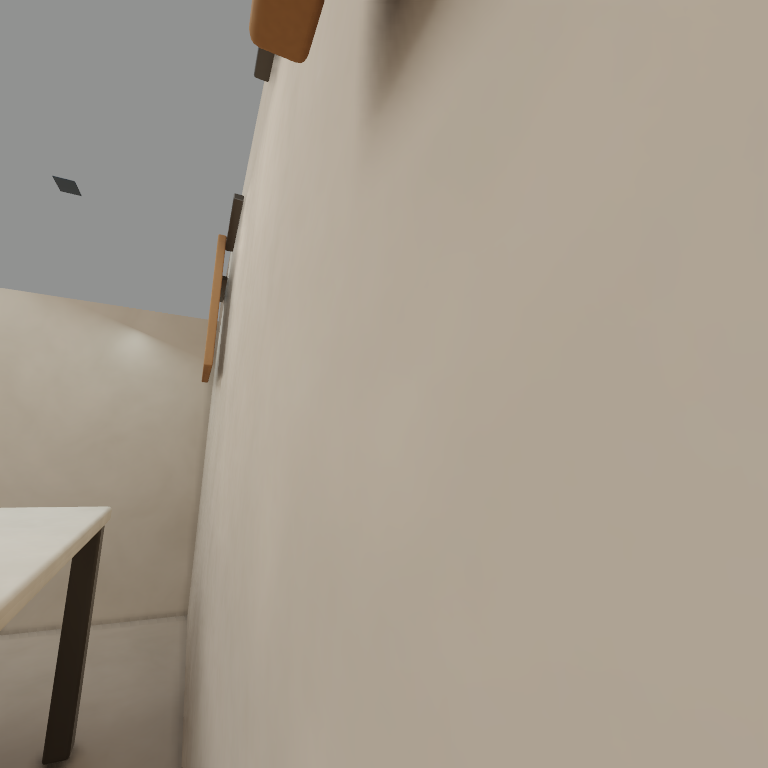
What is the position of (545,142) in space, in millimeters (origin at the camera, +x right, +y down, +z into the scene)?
(38, -57, 99)

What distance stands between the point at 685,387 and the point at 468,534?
6.5 cm

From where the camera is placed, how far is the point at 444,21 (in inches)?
6.10

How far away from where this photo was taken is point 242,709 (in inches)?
15.64

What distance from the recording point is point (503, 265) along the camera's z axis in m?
0.109

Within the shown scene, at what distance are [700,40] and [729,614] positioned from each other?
8.8 cm

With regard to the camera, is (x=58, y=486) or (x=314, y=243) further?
(x=58, y=486)

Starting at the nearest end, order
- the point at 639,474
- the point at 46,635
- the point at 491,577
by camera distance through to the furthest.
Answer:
the point at 639,474 < the point at 491,577 < the point at 46,635

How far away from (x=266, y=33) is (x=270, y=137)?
2.050 ft

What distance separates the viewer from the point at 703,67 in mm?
67

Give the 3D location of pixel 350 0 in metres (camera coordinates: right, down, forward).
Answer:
(-0.024, -0.271, 0.295)

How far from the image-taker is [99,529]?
4.232ft

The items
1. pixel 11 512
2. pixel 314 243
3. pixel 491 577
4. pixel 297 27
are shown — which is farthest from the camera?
pixel 11 512

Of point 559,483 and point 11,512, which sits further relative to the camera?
point 11,512

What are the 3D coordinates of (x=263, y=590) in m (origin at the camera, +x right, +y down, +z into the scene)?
(-0.105, 0.180, 0.363)

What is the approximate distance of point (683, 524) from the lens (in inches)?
2.48

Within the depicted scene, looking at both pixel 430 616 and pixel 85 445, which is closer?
pixel 430 616

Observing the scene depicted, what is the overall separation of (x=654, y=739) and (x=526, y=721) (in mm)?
30

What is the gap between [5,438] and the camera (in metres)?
2.093

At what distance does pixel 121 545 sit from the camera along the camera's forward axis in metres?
2.244

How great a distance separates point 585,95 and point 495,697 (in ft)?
0.441

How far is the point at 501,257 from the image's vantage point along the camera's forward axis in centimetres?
11.0

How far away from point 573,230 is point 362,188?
0.535 ft
